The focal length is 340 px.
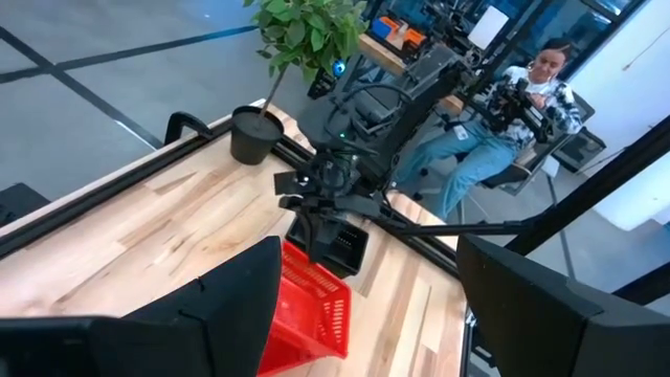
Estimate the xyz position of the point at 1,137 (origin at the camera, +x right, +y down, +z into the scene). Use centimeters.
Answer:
(-151.3, -24.4, 151.2)

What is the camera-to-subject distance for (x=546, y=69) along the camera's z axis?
1.94 meters

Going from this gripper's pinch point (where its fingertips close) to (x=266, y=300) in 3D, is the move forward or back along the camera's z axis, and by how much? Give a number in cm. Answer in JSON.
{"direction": "back", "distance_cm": 2.0}

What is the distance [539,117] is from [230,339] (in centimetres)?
220.1

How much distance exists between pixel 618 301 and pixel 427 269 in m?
0.83

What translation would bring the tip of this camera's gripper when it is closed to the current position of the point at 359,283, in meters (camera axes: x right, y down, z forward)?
(0.036, 0.175, 0.614)

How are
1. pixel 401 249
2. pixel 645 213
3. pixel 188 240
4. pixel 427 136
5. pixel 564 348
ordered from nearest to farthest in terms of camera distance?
pixel 564 348, pixel 188 240, pixel 401 249, pixel 427 136, pixel 645 213

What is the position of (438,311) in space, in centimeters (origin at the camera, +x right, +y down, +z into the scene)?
(22.8, 27.2, 77.1)

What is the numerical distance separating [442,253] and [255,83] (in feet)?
7.91

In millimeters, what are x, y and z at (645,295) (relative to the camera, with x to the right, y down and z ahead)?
(598, 202, 654)

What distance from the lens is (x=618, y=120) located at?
13.783 ft

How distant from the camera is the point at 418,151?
2.64 meters

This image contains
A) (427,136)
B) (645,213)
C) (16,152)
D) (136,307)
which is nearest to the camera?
(136,307)

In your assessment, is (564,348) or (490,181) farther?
(490,181)

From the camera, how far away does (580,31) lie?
4.11 m

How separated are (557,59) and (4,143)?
283.2cm

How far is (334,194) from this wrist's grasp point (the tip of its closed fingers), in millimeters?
363

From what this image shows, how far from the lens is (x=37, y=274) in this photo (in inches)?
18.44

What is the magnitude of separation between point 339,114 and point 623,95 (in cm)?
516.4

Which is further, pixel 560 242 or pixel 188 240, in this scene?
pixel 560 242

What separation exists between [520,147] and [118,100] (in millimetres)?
2634

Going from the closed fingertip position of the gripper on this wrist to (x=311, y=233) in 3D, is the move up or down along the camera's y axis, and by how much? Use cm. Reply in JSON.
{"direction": "down", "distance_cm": 4.2}

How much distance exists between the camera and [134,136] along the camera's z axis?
6.117 feet

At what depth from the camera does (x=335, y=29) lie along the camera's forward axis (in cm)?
57.6

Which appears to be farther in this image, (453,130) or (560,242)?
(560,242)

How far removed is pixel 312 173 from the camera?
463 mm

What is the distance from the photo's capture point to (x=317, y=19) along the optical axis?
0.56m
